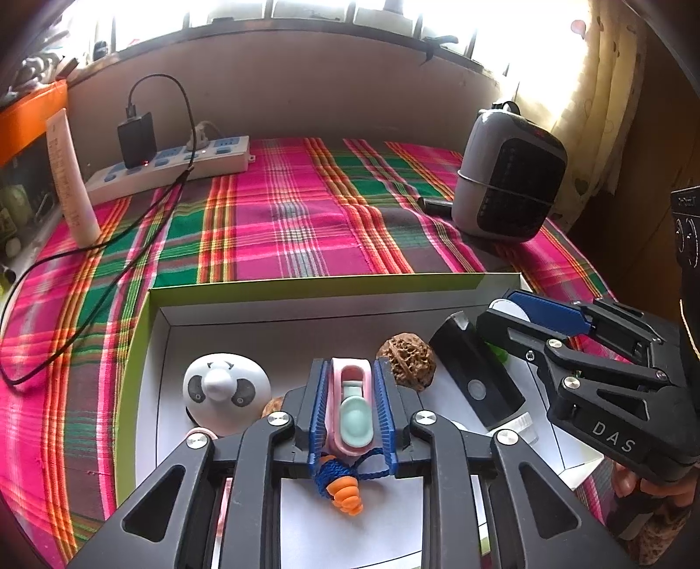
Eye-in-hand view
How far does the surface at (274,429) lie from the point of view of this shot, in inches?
Roughly 3 inches.
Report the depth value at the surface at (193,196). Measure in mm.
Roughly 235 millimeters.
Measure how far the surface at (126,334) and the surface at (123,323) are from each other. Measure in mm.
Roughly 10 millimeters.
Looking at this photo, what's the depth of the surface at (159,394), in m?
Roughly 0.11 meters.
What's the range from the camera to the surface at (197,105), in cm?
Roughly 30 centimeters.
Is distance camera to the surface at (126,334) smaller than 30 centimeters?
Yes.
